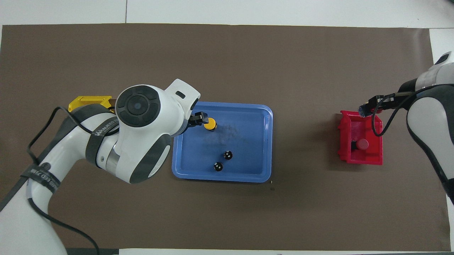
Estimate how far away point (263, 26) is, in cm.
89.4
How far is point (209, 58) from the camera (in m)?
0.887
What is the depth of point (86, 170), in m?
0.841
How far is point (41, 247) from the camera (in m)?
0.315
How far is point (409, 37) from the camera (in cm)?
88.7
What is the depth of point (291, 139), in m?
0.852
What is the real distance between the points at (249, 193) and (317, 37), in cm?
61.6
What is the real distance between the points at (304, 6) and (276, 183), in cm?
66.2
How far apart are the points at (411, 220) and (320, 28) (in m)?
0.738
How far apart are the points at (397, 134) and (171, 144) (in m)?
0.808
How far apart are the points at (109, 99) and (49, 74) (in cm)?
27.2
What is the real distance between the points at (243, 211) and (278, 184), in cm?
14.9
